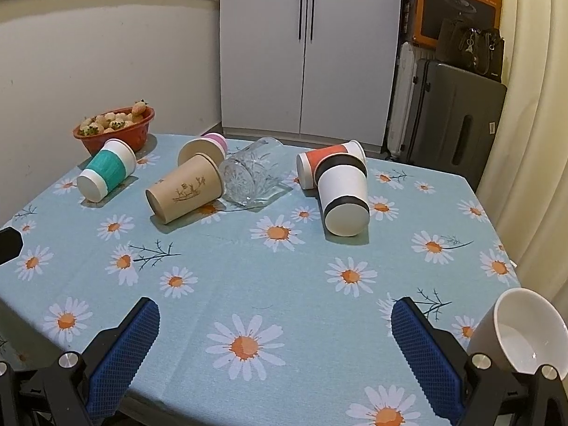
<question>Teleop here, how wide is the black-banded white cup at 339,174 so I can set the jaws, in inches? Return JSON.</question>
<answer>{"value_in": 2.3}</answer>
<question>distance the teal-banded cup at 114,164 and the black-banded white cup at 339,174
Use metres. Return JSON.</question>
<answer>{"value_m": 0.336}</answer>
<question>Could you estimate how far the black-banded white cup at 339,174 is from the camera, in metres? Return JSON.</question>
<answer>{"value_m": 0.343}</answer>
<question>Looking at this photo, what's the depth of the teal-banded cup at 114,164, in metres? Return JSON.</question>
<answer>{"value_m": 0.394}</answer>
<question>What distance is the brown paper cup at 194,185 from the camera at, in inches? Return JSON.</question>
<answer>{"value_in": 13.6}</answer>
